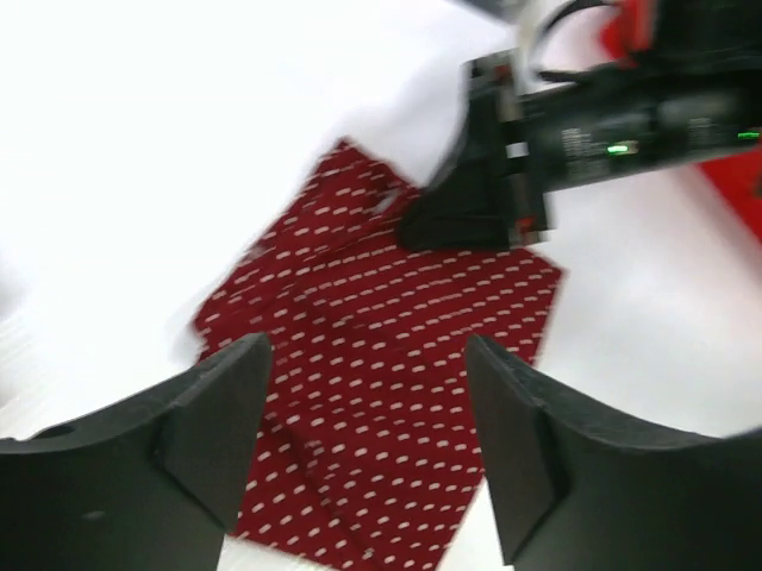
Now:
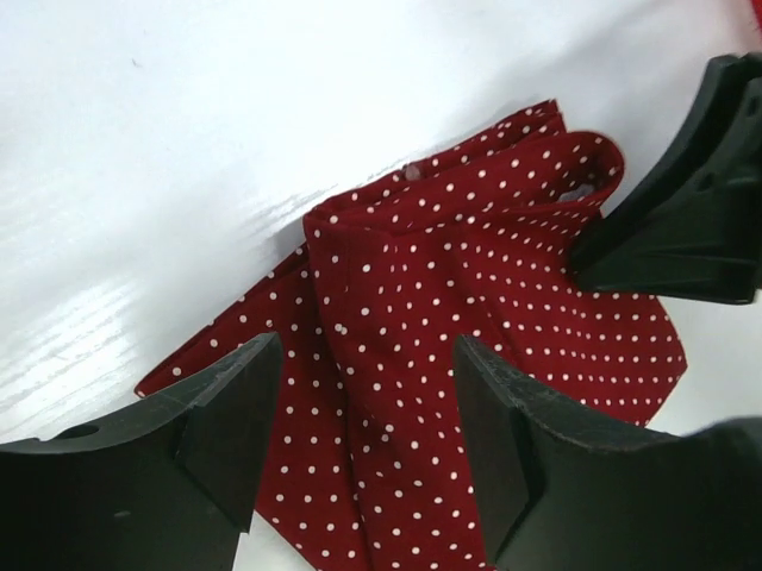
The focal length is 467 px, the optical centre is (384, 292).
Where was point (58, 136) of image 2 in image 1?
[48, 283]
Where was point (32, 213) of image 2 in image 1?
[32, 337]
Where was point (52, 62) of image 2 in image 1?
[43, 236]
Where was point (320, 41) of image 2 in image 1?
[229, 184]
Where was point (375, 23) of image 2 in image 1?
[269, 163]
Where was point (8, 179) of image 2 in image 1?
[16, 317]
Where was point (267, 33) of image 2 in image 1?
[189, 187]
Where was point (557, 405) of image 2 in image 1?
on the gripper
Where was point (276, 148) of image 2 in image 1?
[203, 264]
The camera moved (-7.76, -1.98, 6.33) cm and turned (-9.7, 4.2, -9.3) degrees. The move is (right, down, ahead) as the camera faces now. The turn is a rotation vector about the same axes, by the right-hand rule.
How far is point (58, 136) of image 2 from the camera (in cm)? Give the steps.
Same point in image 1: (48, 283)
Lens distortion: small
Without the rotation = (48, 283) rotated by (9.7, -4.2, 9.3) degrees = (-5, 138)
Parallax in x = -5 - 58 = -63 px
Pixels from centre = -5 - 384 = -389 px
Depth = (focal length * move right - pixels from centre * move ahead) / parallax = (467 * (-7.76) - (-389) * 6.33) / (-63) = (-3623.92 - (-2462.37)) / (-63) = -1161.55 / (-63) = 18.4 cm
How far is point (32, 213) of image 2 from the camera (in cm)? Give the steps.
Same point in image 1: (32, 337)
Lens distortion: small
Without the rotation = (32, 337) rotated by (9.7, -4.2, 9.3) degrees = (-25, 194)
Parallax in x = -25 - 32 = -57 px
Pixels from centre = -25 - 384 = -409 px
Depth = (focal length * move right - pixels from centre * move ahead) / parallax = (467 * (-7.76) - (-409) * 6.33) / (-57) = (-3623.92 - (-2588.97)) / (-57) = -1034.95 / (-57) = 18.2 cm
